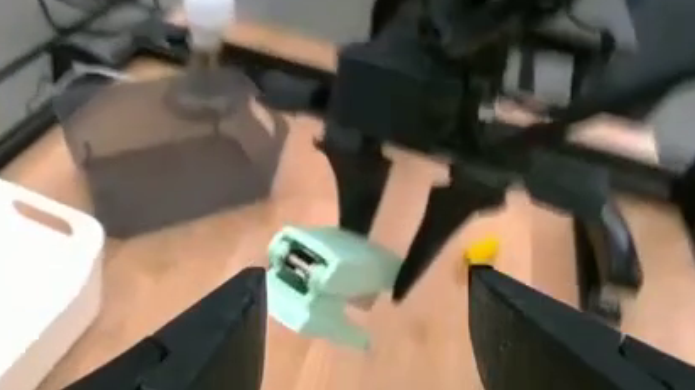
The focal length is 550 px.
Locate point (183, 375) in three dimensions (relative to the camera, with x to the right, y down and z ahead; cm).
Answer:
(-1.9, 2.1, 6.3)

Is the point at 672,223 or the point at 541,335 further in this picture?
the point at 672,223

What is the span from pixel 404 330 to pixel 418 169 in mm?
230

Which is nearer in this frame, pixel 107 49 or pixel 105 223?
pixel 105 223

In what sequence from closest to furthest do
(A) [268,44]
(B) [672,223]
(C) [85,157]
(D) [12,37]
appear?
1. (C) [85,157]
2. (B) [672,223]
3. (A) [268,44]
4. (D) [12,37]

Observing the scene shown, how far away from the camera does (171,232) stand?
50.7cm

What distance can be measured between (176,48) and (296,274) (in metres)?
0.595

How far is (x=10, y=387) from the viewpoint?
1.104ft

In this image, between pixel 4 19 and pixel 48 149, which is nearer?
pixel 48 149

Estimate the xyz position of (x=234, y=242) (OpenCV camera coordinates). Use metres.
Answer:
(-0.108, 0.045, 0.513)

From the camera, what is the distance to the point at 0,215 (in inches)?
16.52

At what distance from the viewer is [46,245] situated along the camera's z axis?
426 millimetres

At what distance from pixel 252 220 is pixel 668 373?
49.0cm

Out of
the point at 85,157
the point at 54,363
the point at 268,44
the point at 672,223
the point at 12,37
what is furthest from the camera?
the point at 12,37

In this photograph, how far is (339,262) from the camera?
0.217 m

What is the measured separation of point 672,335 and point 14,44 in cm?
248.5

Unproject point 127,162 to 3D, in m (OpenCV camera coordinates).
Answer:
(-0.180, -0.026, 0.437)

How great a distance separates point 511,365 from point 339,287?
14.0 cm

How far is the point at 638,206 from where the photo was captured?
67.7 centimetres

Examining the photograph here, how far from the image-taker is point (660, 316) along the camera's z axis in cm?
54.6

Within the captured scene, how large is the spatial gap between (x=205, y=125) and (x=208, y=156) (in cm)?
16.8

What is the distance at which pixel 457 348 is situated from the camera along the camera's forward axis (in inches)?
18.58

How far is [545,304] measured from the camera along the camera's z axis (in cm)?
8.7
